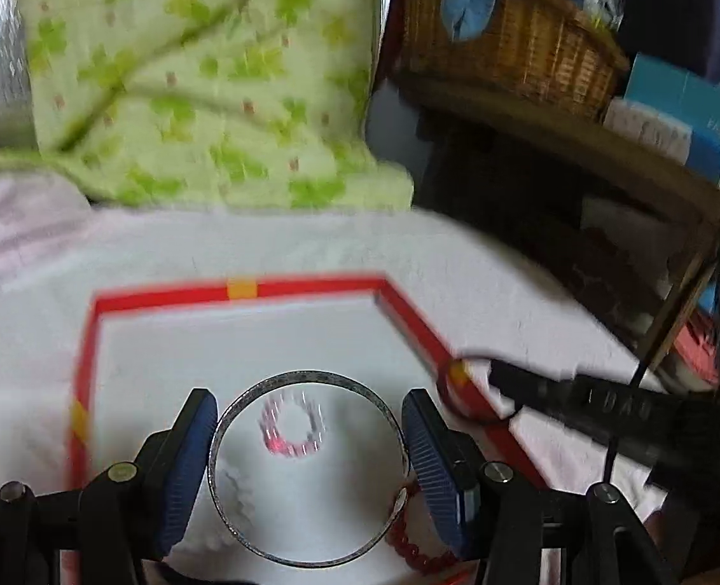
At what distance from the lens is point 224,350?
277 millimetres

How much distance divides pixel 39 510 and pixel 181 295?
260 mm

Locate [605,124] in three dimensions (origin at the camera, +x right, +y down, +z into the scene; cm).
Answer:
(46.8, -30.5, 57.3)

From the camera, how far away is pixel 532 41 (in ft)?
1.645

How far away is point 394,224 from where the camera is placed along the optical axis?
59.5cm

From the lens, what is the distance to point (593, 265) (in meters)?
0.729

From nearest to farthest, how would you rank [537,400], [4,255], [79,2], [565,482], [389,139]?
[537,400], [565,482], [4,255], [79,2], [389,139]

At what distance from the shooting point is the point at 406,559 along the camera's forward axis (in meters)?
0.175

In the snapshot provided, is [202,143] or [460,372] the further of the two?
[202,143]

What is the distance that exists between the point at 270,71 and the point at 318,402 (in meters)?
0.680

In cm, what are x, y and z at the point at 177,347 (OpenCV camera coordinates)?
(-13.6, 4.2, 26.7)

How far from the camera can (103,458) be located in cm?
17.6

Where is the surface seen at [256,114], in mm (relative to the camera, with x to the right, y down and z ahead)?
(-179, -325, 639)

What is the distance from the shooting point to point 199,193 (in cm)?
52.3

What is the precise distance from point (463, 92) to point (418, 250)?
0.365 m

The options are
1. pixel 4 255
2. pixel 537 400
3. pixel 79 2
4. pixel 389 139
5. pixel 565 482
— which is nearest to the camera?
pixel 537 400

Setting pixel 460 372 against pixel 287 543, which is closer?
pixel 287 543

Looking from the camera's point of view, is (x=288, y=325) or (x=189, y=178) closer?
(x=288, y=325)

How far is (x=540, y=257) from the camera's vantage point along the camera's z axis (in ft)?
2.775

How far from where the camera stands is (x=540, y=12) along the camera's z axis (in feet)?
1.541

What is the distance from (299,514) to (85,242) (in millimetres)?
401

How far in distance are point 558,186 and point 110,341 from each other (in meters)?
0.915

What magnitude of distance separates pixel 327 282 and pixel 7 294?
339 millimetres
